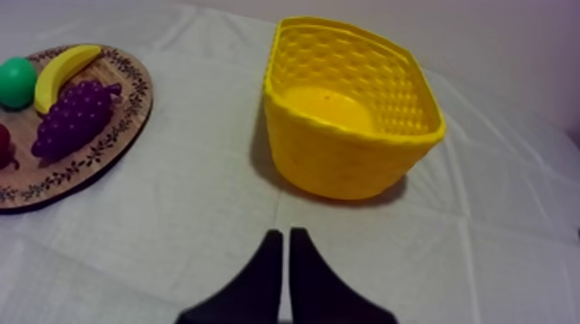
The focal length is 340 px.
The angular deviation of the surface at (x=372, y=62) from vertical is 8 deg.
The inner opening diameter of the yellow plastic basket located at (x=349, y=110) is 21.5 cm.
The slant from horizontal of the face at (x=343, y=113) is 4 deg.
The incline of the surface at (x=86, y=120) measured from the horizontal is 61 deg.
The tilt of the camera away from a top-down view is 44 deg.
